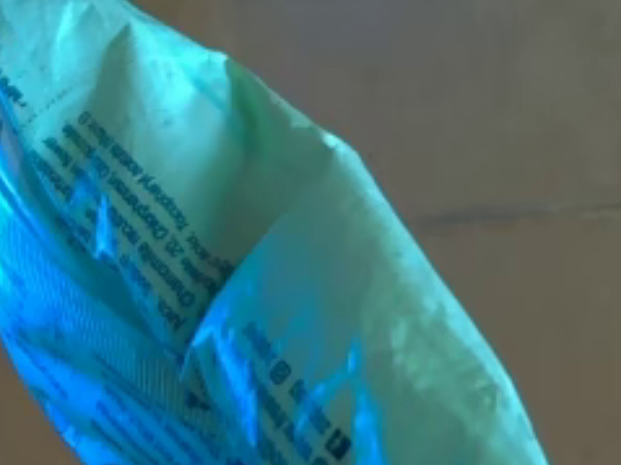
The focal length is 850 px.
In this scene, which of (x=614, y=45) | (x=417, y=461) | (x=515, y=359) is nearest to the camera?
(x=417, y=461)

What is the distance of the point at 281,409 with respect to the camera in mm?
74

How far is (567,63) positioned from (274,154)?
14.8 centimetres

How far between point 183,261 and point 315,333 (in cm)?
1.6

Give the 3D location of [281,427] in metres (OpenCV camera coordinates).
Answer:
(-0.002, 0.017, 0.074)

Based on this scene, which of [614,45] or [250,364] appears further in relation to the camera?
[614,45]

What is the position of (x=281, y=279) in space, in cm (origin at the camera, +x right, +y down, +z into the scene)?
(-0.3, 0.4, 7.8)

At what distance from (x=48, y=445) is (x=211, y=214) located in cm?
24.6

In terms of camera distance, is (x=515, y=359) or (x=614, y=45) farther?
(x=515, y=359)

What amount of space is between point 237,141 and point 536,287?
6.82 inches

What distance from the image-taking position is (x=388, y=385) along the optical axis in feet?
0.239

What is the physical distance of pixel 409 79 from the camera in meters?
0.221

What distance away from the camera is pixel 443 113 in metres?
0.223

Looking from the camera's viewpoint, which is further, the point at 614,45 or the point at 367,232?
the point at 614,45

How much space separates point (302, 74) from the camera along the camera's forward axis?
22.6cm

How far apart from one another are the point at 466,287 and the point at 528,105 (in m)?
0.058

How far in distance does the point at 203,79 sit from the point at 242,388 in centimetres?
3.3

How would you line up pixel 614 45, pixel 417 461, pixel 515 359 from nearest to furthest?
pixel 417 461 → pixel 614 45 → pixel 515 359

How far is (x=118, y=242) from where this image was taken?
0.085 m

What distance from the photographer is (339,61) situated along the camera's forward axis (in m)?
0.222

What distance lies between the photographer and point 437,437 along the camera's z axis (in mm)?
71

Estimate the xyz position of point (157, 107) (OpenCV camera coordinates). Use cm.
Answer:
(-1.6, -1.3, 8.7)

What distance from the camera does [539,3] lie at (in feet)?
0.673
